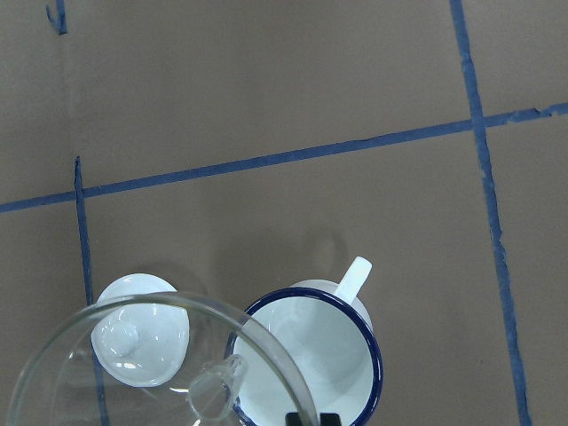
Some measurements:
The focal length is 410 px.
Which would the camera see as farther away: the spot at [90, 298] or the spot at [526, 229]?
The spot at [90, 298] lies farther out.
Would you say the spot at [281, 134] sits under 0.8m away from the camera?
Yes
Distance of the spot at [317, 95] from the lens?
It's 0.39m away.
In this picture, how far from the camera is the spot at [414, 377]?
That's 0.37m.
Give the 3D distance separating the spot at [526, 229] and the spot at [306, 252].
0.19m
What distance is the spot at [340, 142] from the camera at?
About 0.38m from the camera.
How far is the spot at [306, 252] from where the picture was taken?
The camera is 0.39m from the spot at [306, 252].
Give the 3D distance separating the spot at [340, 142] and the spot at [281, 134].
Somewhere around 0.06m.
